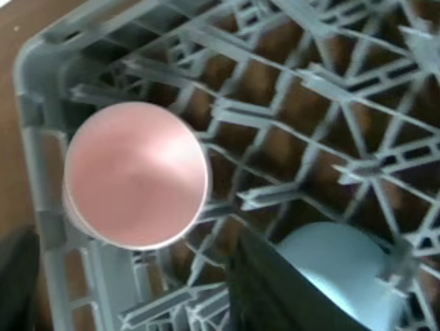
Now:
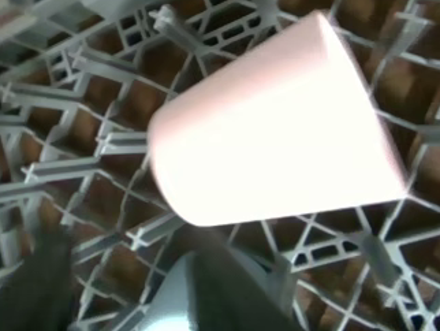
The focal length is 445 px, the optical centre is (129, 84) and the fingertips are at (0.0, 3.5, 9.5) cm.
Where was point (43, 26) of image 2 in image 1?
[163, 9]
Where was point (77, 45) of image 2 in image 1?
[195, 28]
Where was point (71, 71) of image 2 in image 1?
[189, 52]
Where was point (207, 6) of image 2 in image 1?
out of view
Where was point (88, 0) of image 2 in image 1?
out of view
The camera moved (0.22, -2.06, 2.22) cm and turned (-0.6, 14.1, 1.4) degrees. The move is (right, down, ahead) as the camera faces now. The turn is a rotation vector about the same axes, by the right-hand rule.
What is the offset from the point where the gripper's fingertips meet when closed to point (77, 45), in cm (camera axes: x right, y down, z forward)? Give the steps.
Match in image 1: (195, 28)
Lens distortion: small
Without the rotation = (195, 28) rotated by (0.6, -14.1, -1.4) degrees = (83, 23)
Shift in y = 23 − 45 = -22 px
Pixels from centre = 23 − 84 = -61 px
Depth = (focal length × move down − pixels from centre × move ahead) ÷ shift = (445 × (-2.06) − (-61) × 2.22) ÷ (-22) = (-916.7 − (-135.42)) ÷ (-22) = -781.28 ÷ (-22) = 35.5 cm
Right of the camera = (x − centre x) × depth ÷ focal length = (77 − 129) × 35.5 ÷ 445 = -4.1 cm
Down from the camera = (y − centre y) × depth ÷ focal length = (45 − 84) × 35.5 ÷ 445 = -3.1 cm
Offset = (right, down, depth) − fingertips = (-4.1, -3.1, 35.5) − (0.0, 3.5, 9.5) = (-4.1, -6.6, 26.0) cm
Between the fingers? no
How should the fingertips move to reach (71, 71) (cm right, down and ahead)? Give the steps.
Match in image 1: (189, 52)
Lens distortion: small
Without the rotation = (189, 52) rotated by (0.6, -14.1, -1.4) degrees = (78, 47)
Shift in y = 47 − 71 = -24 px
Pixels from centre = 47 − 84 = -37 px
Depth = (focal length × move down − pixels from centre × move ahead) ÷ shift = (445 × (-2.06) − (-37) × 2.22) ÷ (-24) = (-916.7 − (-82.14)) ÷ (-24) = -834.56 ÷ (-24) = 34.8 cm
Right of the camera = (x − centre x) × depth ÷ focal length = (71 − 129) × 34.8 ÷ 445 = -4.5 cm
Down from the camera = (y − centre y) × depth ÷ focal length = (71 − 84) × 34.8 ÷ 445 = -1.0 cm
Offset = (right, down, depth) − fingertips = (-4.5, -1.0, 34.8) − (0.0, 3.5, 9.5) = (-4.5, -4.5, 25.3) cm
Between the fingers? no
